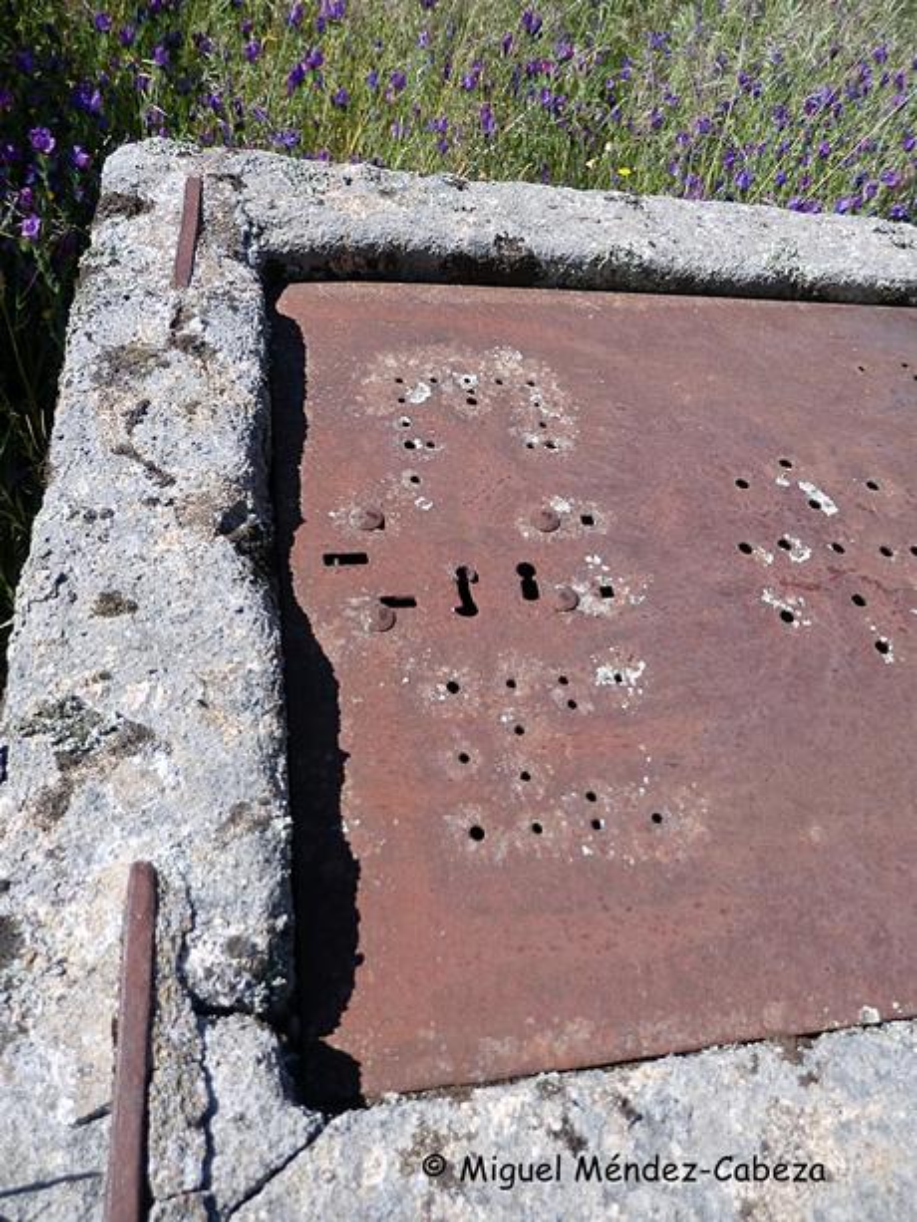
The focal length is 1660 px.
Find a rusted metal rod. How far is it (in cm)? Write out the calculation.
Position in the image: (188, 232)
Endpoints: (180, 288), (196, 178)
Apparent span = sqrt((196 - 180)^2 + (288 - 178)^2) = 111 px
Physical span: about 13.0 cm
Distance = focal length * physical span / apparent span = 1660 * 13.0 / 111 = 194.4 cm
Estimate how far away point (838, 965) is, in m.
1.530
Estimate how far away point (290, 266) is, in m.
2.014
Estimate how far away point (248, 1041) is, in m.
1.392
